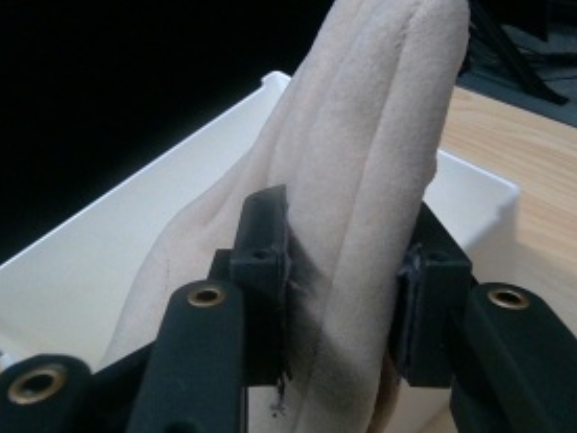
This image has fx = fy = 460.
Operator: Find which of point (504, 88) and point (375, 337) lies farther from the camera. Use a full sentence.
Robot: Of point (504, 88) and point (375, 337), the more remote from the camera is point (504, 88).
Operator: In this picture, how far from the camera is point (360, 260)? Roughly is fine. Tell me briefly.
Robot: The depth at point (360, 260) is 8 centimeters.
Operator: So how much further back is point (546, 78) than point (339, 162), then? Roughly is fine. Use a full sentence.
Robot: Along the optical axis, point (546, 78) is offset behind point (339, 162) by 131 centimeters.
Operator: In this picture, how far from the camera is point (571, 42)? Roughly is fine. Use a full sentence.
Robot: Relative to the camera, point (571, 42) sits at a depth of 147 centimeters.
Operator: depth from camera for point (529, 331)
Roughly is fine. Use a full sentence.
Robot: The estimated depth of point (529, 331) from the camera is 7 centimeters.
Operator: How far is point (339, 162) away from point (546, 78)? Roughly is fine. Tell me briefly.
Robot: From point (339, 162) to point (546, 78) it is 159 centimeters.
